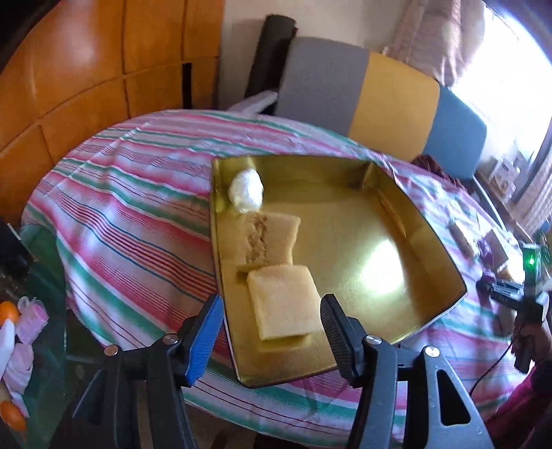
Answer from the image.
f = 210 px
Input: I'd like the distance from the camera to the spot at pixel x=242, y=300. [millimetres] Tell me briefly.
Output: The z-distance from the camera to the spot at pixel x=242, y=300 is 202 millimetres.
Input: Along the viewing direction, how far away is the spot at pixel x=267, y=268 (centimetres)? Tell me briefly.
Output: The z-distance from the camera to the spot at pixel x=267, y=268 is 18.3 centimetres.
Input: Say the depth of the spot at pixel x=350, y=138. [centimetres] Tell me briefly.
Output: Measured from the camera, the spot at pixel x=350, y=138 is 86.8 centimetres away.
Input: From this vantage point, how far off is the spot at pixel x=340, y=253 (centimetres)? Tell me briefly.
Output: From the lens, the spot at pixel x=340, y=253 is about 25.3 centimetres away.
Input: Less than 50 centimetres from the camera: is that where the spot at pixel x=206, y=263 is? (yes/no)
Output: yes
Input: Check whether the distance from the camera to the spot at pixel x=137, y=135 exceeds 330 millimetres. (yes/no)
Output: yes
